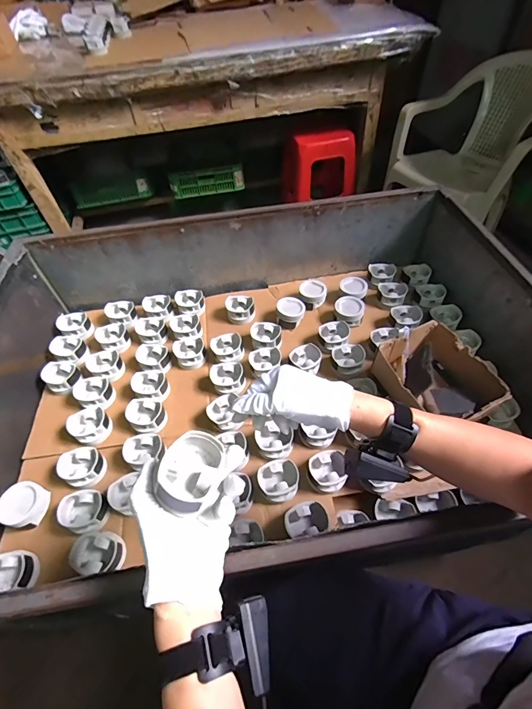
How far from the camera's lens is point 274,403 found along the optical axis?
39.5 cm

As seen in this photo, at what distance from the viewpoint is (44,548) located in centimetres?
64.4

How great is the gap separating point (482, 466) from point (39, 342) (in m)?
1.80

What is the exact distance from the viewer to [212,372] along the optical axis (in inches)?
32.05

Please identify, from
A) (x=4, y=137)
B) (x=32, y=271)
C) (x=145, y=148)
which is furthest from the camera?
(x=145, y=148)

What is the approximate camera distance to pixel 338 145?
156.9 cm

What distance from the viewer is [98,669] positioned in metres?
0.77

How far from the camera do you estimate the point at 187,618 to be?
0.30 metres

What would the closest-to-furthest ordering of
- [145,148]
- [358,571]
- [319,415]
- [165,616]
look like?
[165,616] → [319,415] → [358,571] → [145,148]

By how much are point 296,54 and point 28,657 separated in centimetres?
190.9

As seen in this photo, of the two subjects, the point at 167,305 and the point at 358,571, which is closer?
the point at 358,571

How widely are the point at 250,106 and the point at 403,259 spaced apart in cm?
92.0

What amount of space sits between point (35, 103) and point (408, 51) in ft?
4.42

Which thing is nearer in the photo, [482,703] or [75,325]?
[482,703]

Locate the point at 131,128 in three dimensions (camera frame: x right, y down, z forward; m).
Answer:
(-0.523, -0.876, 1.349)

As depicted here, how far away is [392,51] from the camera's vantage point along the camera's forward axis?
4.234ft

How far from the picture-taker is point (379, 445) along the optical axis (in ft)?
1.28

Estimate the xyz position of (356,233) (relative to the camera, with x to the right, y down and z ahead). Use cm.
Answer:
(24.9, -33.0, 95.3)

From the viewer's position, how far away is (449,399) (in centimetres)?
68.4

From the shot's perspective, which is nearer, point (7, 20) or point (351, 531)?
point (351, 531)

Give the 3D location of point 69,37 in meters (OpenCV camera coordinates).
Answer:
(-0.840, -1.358, 1.490)

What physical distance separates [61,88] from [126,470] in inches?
50.44

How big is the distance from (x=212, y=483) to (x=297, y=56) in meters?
1.50
